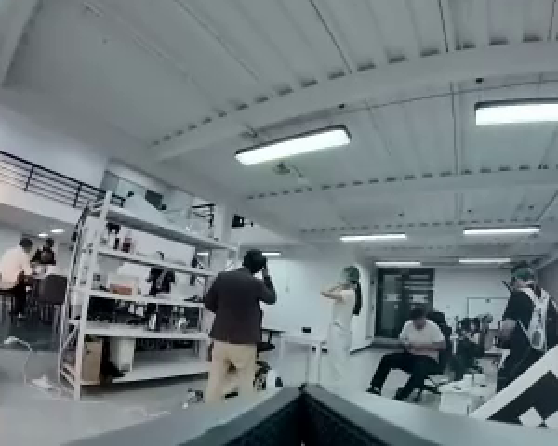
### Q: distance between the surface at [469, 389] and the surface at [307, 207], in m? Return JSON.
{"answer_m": 3.62}

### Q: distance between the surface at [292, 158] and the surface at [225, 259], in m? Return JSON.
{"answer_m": 1.83}

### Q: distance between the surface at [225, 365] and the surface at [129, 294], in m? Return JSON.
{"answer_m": 1.30}

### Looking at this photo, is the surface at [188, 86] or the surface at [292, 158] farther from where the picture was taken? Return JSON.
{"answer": "surface at [292, 158]"}

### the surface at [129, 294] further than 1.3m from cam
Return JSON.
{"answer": true}

